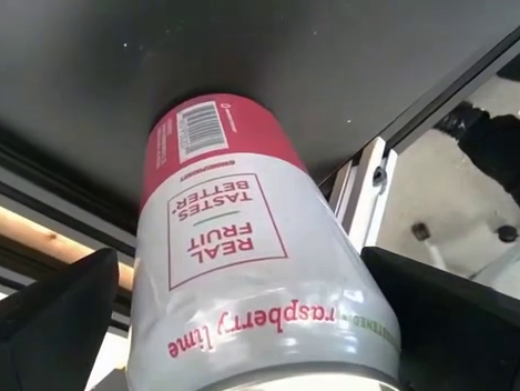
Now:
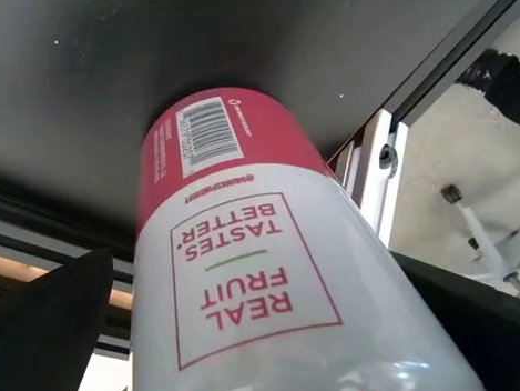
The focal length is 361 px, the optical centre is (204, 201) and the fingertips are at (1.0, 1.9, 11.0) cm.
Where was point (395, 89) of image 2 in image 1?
[391, 122]
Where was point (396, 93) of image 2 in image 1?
[392, 124]
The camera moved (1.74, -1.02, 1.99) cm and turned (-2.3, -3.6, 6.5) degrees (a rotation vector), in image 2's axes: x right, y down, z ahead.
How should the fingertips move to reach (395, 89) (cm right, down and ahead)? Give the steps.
Same point in image 1: (391, 122)
Lens distortion: small
Corrected for the turn = (391, 122) rotated by (2.3, 3.6, -6.5) degrees = (411, 81)
Disparity in x = 411 - 395 = 16 px
Pixels from centre = 411 - 204 = 207 px
Depth = (focal length × move right - pixels from centre × move ahead) / disparity = (361 × 1.74 - 207 × 1.99) / 16 = (628.14 - 411.93) / 16 = 216.21 / 16 = 13.5 cm
Right of the camera = (x - centre x) × depth / focal length = (395 - 204) × 13.5 / 361 = 7.1 cm
Down from the camera = (y - centre y) × depth / focal length = (89 - 201) × 13.5 / 361 = -4.2 cm
From the fingertips = (right, down, depth) - fingertips = (7.1, -4.2, 13.5) - (1.0, 1.9, 11.0) = (6.1, -6.1, 2.5) cm
Would closing now pinch that exact spot? no
